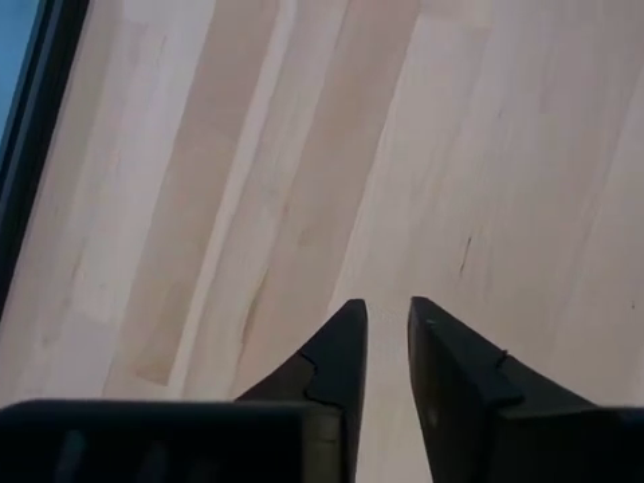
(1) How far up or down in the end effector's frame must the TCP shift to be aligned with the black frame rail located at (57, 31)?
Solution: up by 0.094 m
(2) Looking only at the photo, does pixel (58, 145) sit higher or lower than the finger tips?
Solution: higher
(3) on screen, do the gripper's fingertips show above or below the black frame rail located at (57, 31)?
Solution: below
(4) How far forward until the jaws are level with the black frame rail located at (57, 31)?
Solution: roughly 0.243 m
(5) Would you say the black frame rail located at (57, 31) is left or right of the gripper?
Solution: left
